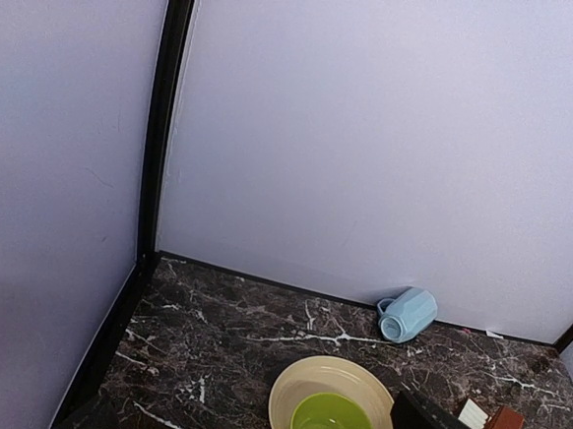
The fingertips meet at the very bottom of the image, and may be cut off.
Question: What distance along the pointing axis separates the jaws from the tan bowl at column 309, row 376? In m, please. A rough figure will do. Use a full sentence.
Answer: Along the tool axis, the tan bowl at column 309, row 376 sits beyond the tool tip by 0.28 meters.

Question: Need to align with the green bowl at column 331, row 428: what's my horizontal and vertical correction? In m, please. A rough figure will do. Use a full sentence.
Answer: You point straight at the green bowl at column 331, row 428 after moving 0.10 meters to the right and 0.30 meters down.

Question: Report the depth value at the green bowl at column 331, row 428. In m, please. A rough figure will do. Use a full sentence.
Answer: The green bowl at column 331, row 428 has a depth from the camera of 0.39 meters.

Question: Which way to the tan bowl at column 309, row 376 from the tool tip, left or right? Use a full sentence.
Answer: The lateral correction needed for the tan bowl at column 309, row 376 is to the right.

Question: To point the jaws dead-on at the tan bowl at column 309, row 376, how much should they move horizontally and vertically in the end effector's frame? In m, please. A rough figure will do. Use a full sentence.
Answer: To center the tan bowl at column 309, row 376 on the tool axis, the gripper moves 0.08 meters to the right and 0.29 meters down.

